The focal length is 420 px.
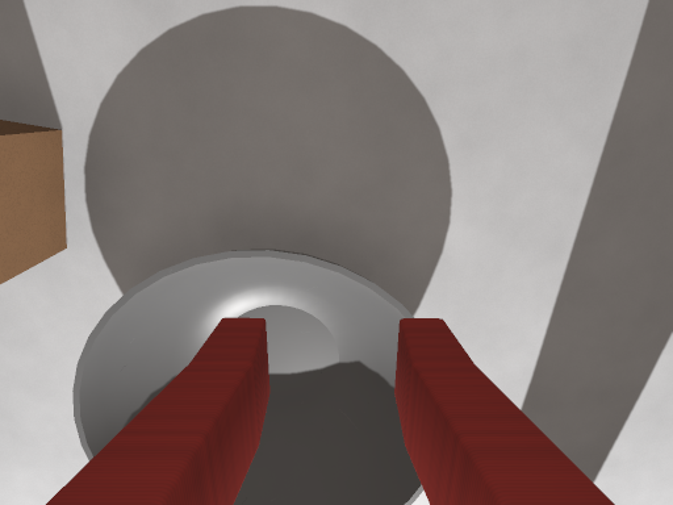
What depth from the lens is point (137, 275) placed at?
239 mm

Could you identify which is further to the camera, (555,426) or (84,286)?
(555,426)

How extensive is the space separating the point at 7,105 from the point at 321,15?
0.161 m

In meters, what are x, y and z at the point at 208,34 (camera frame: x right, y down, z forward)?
(-0.061, -0.103, 0.200)

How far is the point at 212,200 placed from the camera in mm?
226

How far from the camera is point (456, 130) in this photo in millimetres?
217

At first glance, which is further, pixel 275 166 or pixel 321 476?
pixel 321 476

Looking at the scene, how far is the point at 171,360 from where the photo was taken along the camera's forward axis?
0.240 m

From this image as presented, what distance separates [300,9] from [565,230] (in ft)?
0.594

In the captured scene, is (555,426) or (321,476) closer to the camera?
(321,476)

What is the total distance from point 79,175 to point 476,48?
0.211 metres

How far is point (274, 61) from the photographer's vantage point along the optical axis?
0.204 m

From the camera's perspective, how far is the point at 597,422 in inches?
11.02

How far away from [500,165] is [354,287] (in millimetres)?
101

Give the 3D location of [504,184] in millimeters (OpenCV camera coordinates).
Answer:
(90, -36, 226)

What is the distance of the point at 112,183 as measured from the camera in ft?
0.728

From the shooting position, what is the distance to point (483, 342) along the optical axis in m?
0.258
